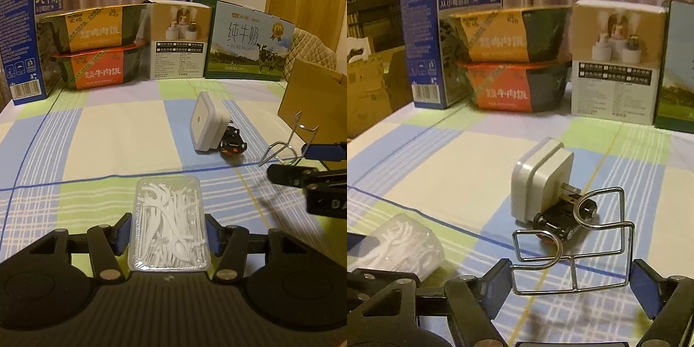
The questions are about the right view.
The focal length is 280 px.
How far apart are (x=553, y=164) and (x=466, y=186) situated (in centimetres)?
12.3

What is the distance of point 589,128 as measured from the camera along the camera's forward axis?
0.41m

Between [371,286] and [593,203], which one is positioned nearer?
[371,286]

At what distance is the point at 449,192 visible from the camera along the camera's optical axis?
1.017 ft

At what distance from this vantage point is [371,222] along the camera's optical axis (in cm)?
28.0

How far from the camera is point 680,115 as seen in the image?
374 mm

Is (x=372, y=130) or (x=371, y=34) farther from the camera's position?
(x=371, y=34)

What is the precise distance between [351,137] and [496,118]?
109.9cm

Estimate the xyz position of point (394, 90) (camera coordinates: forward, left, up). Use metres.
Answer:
(1.050, 0.518, 0.338)

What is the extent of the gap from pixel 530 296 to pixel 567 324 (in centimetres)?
3.5

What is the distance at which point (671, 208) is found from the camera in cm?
25.5

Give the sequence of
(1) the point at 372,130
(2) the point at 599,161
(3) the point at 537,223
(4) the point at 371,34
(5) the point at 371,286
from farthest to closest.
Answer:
(4) the point at 371,34 > (1) the point at 372,130 > (2) the point at 599,161 > (3) the point at 537,223 > (5) the point at 371,286

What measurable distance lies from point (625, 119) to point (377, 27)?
5.773 ft

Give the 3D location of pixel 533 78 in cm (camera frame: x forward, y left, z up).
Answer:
(41.8, -1.5, 14.4)

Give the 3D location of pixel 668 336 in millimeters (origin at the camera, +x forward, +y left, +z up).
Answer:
(53, -34, -39)

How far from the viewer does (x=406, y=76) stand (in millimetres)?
1094

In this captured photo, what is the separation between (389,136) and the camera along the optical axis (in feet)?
1.49

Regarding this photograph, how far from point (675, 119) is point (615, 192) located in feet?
0.64

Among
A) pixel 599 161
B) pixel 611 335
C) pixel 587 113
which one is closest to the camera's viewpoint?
pixel 611 335

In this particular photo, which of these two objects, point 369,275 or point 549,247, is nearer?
point 369,275

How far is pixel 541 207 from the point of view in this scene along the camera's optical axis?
23.0cm

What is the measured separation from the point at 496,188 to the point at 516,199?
0.07m

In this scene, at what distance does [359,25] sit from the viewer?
4.477 ft
